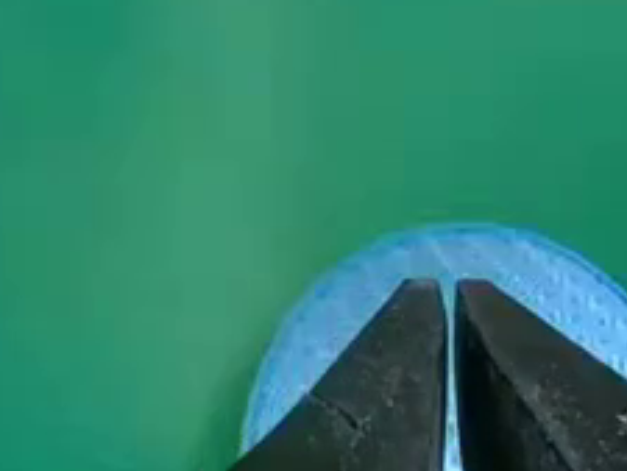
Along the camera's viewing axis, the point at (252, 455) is 6.7 centimeters out.
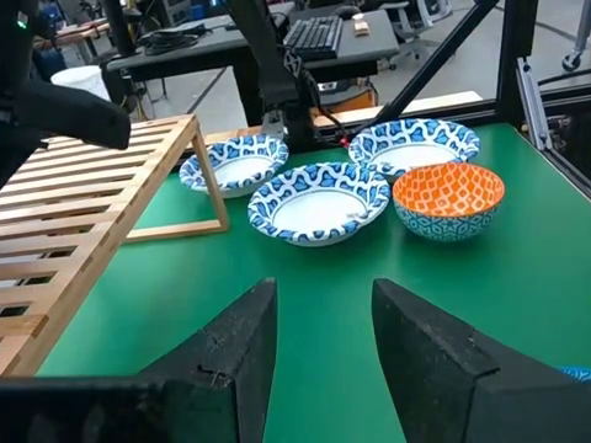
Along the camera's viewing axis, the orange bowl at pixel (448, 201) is 50.0 centimeters out.
